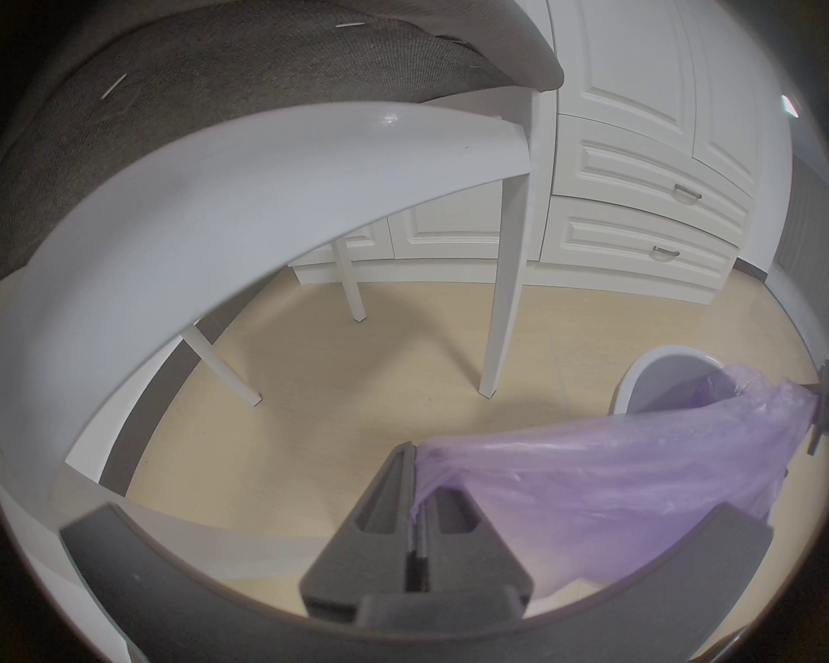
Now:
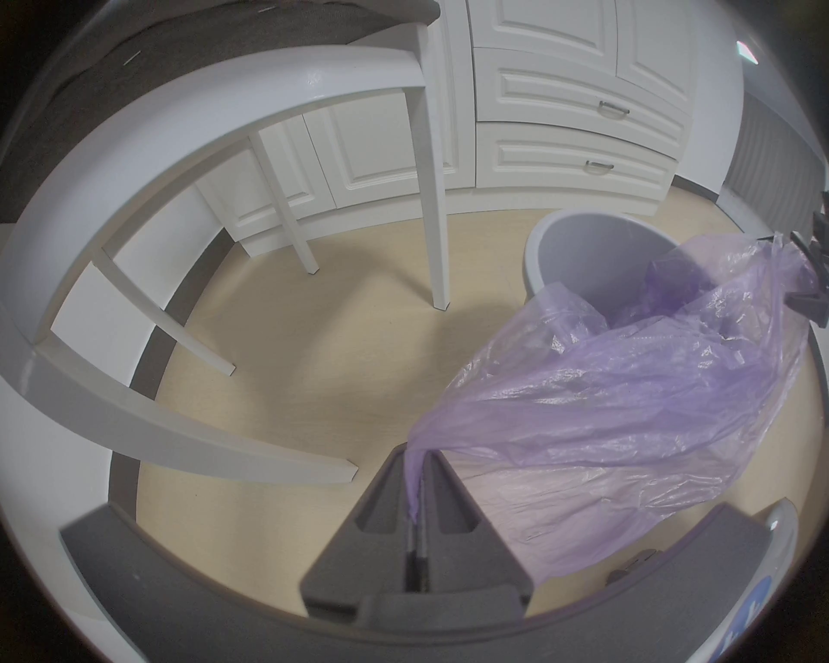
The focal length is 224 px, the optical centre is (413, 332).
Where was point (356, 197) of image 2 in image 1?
[416, 252]
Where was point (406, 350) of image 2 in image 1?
[442, 435]
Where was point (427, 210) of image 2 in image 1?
[499, 306]
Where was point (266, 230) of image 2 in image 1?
[319, 263]
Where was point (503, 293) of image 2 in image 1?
[552, 388]
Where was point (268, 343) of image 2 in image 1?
[299, 385]
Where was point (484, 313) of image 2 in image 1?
[529, 409]
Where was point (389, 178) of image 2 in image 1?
[452, 239]
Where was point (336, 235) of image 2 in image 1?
[389, 284]
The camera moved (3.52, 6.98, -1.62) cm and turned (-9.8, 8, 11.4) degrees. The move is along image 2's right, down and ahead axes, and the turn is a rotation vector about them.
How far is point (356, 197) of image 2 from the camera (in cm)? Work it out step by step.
Match in image 1: (416, 252)
Lens distortion: too large to triangulate
Estimated depth ~ 56.2 cm
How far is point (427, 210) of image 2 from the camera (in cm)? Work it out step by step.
Match in image 1: (499, 306)
Lens distortion: too large to triangulate
Estimated depth ~ 26.9 cm
